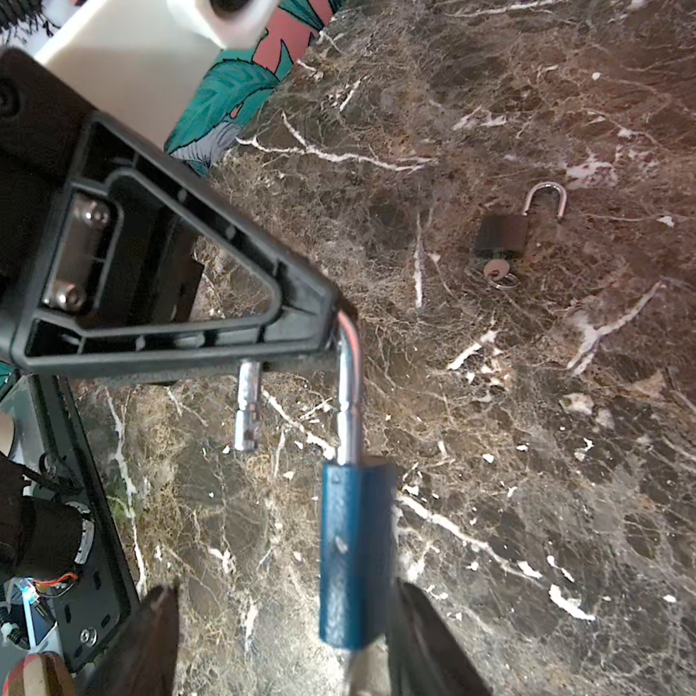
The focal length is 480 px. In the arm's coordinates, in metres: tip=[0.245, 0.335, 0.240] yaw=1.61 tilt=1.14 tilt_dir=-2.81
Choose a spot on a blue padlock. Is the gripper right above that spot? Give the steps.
Blue padlock: pixel (358, 559)
Where the gripper would land: (499, 651)
Gap right in the image ≈ 0.015 m, after correcting for the viewing angle (in raw pixels, the point is left of the landing spot)
Gap up in the image ≈ 0.008 m
Image right, in the arm's axes = (cos(yaw), sin(yaw)) = (cos(1.61), sin(1.61)) = (-0.039, 0.999)
Image up, in the arm's axes = (-sin(yaw), cos(yaw)) = (-0.999, -0.039)
Move = gap right * image right + gap up * image up = 0.015 * (-0.039, 0.999) + 0.008 * (-0.999, -0.039) = (-0.009, 0.015) m
New position = tip + move = (0.245, 0.335) + (-0.009, 0.015) = (0.236, 0.350) m
Distance to move = sqrt((-0.009)^2 + 0.015^2) = 0.017 m
Lined up (within 0.02 m)? 0.017 < 0.02, so yes
